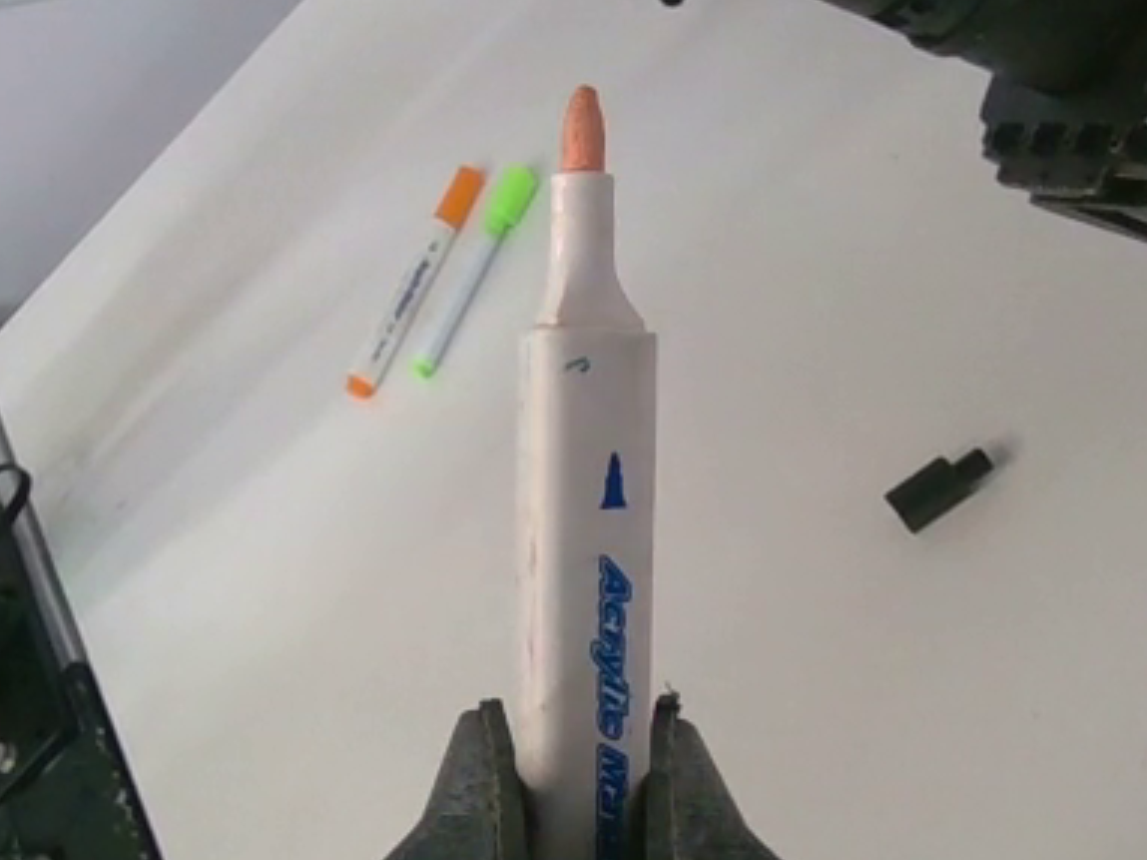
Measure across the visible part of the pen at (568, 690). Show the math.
Physical size: about 1.2 cm
Edge pixels: (520, 689), (651, 692)
Size in pixels = sqrt((651 - 520)^2 + (692 - 689)^2) = 131 px
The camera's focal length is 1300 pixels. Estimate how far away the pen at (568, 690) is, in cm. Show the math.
Depth = focal length * physical size / size in pixels = 1300 * 1.2 / 131 = 11.9 cm
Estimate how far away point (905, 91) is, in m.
0.497
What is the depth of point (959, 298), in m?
0.447
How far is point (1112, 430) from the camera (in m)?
0.398
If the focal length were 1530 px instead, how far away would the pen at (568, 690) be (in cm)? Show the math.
Depth = focal length * physical size / size in pixels = 1530 * 1.2 / 131 = 14.0 cm
